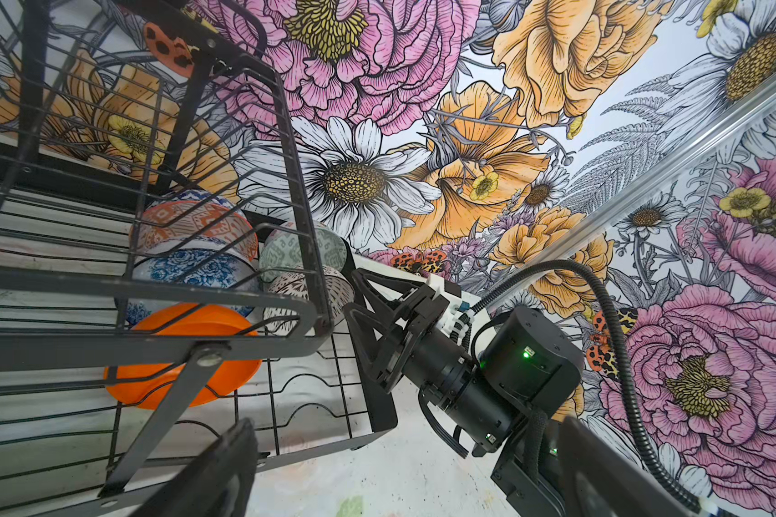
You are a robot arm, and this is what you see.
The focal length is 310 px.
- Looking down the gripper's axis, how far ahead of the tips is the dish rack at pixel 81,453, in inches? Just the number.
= 3.3
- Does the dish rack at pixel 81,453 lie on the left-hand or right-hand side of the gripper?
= left
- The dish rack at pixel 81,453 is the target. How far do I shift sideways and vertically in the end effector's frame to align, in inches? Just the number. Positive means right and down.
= [-9.7, 5.3]
